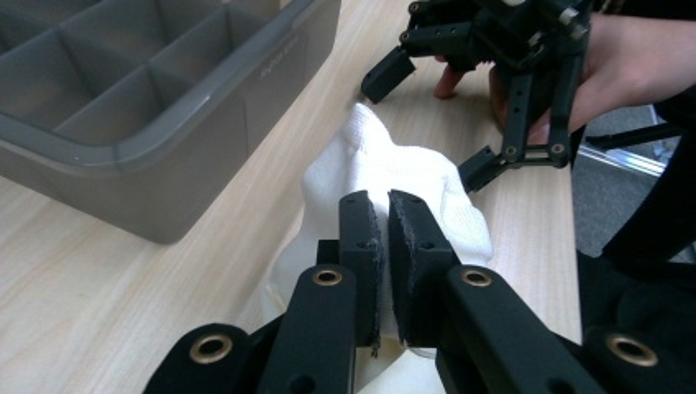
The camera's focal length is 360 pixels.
Between pixel (627, 89) and the sock at pixel (370, 161), which is at greater depth? Pixel (627, 89).
camera to pixel (639, 307) distance pls Approx. 28.5 centimeters.
Okay, pixel (452, 352) versus pixel (51, 325): which one's closer to the camera? Pixel (452, 352).
How far off is pixel (94, 235) from whoever took this picture? Approx. 18.1 centimeters.
